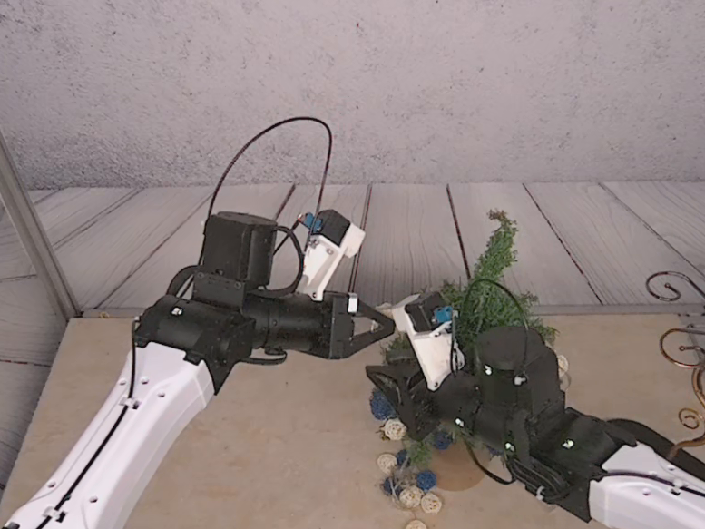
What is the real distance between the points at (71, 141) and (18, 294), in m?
0.262
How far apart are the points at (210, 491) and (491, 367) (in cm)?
56.6
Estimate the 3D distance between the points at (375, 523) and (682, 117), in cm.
73.7
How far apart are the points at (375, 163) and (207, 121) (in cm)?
25.7
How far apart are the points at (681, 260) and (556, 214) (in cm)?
25.9
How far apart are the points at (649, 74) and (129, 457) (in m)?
0.861
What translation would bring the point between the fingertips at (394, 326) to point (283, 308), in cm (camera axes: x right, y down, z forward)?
-11.1, -1.3, -8.5
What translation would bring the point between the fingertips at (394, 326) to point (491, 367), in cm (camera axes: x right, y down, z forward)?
7.6, 4.3, -14.9
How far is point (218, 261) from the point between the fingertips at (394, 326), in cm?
22.0
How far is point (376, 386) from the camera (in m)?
0.750
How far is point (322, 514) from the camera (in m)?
0.985
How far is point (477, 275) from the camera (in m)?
0.753
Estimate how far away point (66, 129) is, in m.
1.005
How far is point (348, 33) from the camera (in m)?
0.908
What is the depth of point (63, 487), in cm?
47.5
